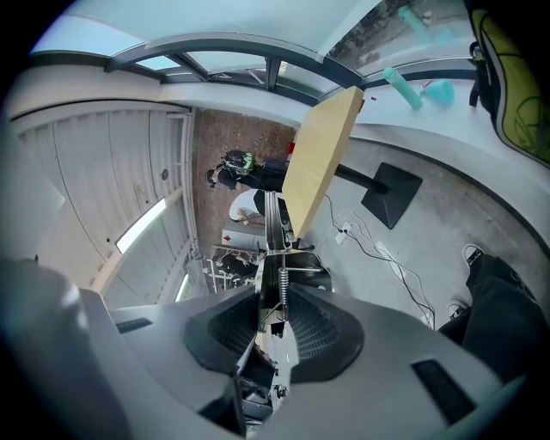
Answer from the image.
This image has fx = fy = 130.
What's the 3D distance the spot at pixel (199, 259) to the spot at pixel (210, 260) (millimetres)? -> 533
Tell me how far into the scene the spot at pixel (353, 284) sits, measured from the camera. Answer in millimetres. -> 979
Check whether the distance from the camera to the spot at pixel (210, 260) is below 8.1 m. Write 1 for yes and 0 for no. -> 1
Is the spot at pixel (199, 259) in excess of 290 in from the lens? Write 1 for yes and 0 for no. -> 0
